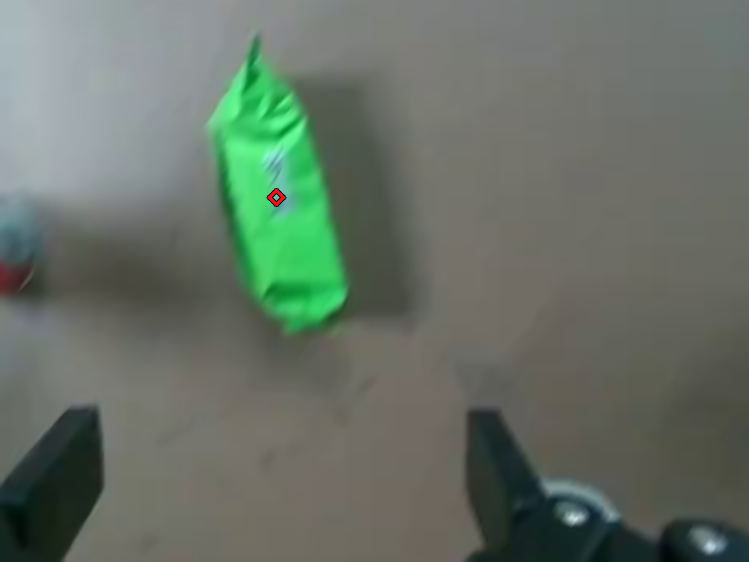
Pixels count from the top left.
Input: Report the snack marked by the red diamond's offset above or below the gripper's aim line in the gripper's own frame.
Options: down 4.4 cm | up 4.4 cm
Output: up 4.4 cm
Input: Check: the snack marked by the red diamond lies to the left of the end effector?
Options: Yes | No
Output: Yes
